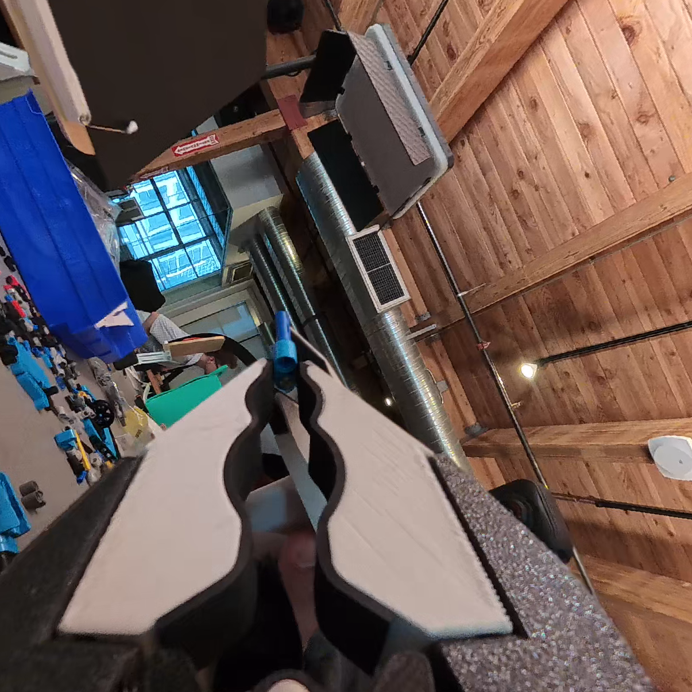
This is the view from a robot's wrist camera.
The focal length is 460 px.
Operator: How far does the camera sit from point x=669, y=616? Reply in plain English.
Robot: Point x=669, y=616 has a depth from the camera of 3.13 m.
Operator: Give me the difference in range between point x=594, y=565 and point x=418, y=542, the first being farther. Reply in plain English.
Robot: Along the optical axis, point x=594, y=565 is offset behind point x=418, y=542 by 3.94 m.
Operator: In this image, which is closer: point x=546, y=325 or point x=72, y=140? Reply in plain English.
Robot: For point x=546, y=325 versus point x=72, y=140, closer to the camera is point x=72, y=140.
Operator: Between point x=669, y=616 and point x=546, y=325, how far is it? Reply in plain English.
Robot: Taking depth into account, point x=546, y=325 and point x=669, y=616 are 2.13 m apart.
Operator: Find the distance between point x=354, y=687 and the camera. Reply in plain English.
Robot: Looking through the camera, point x=354, y=687 is about 0.20 m away.
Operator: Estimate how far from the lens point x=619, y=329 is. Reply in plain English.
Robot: The camera's distance to point x=619, y=329 comes out to 3.21 m.
